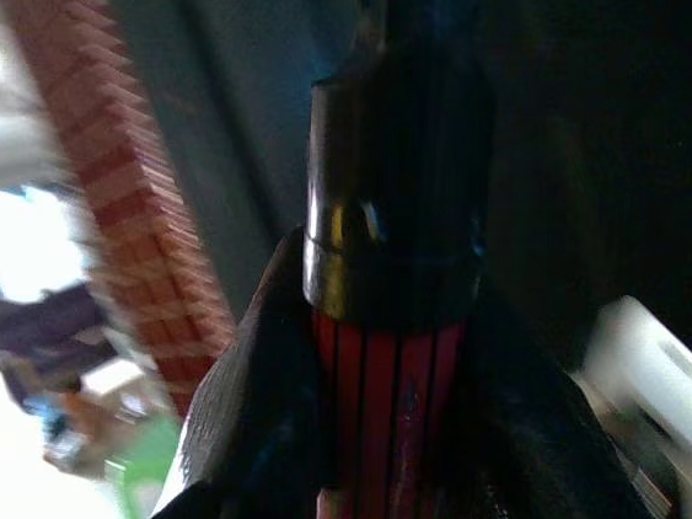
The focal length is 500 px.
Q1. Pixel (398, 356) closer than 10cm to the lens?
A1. Yes

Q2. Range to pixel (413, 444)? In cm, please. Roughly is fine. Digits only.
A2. 7

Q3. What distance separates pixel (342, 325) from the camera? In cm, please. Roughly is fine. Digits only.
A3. 6

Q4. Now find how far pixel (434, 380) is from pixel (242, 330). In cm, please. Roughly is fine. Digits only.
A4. 3

